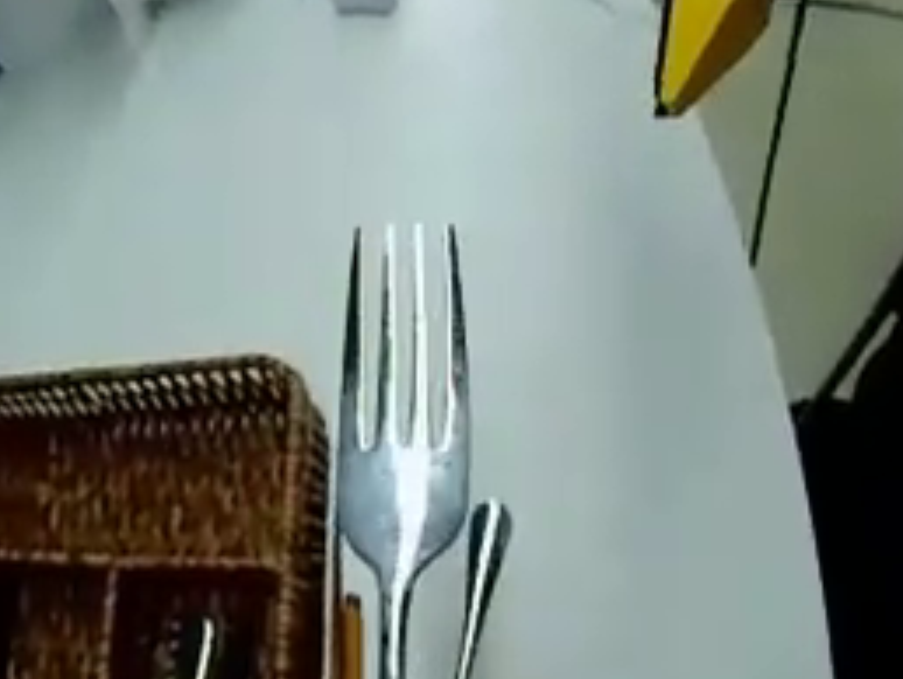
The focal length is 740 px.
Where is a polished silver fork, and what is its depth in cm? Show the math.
Position in the image: (404, 453)
Edges: (337, 498), (467, 498)
Apparent size = 467 - 337 = 130 px
Actual size: about 2.4 cm
Depth = focal length * actual size / apparent size = 740 * 2.4 / 130 = 13.7 cm
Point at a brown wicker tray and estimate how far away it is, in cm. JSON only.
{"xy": [68, 516], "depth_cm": 36.8}
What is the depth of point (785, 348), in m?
1.161
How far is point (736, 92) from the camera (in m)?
1.443
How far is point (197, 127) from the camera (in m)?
0.502
